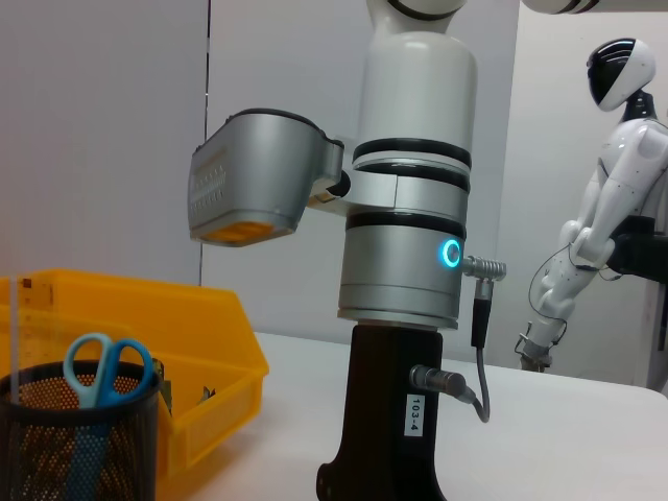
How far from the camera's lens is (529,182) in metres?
2.384

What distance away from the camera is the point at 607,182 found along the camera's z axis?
182.0cm

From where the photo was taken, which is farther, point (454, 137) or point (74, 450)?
point (454, 137)

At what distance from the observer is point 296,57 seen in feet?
2.692

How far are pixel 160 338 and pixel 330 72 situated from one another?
1.432 ft

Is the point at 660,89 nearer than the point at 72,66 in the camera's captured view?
No

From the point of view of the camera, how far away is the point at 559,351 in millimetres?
2460

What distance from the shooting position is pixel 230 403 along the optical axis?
1.484ft

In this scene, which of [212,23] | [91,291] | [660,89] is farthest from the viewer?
[660,89]

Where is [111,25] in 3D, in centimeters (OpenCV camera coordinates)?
(-22.6, -23.9, 67.3)

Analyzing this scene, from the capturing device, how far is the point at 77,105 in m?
0.636

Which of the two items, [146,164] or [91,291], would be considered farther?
[146,164]

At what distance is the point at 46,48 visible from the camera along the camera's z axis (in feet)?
1.941

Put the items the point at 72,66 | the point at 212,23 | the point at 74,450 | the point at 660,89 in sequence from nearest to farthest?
the point at 74,450
the point at 72,66
the point at 212,23
the point at 660,89

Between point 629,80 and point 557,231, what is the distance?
2.217 ft

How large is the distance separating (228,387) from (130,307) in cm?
13.6

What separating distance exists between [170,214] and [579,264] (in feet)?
4.600

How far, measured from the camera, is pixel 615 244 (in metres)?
1.853

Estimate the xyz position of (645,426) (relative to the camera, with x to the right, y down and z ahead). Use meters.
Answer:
(0.298, 0.163, 0.600)

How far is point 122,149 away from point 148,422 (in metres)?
0.458

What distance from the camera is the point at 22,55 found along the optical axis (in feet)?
1.848

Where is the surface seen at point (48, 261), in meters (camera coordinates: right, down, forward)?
(-0.268, 0.008, 0.617)

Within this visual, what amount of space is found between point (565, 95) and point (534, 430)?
2.010 meters
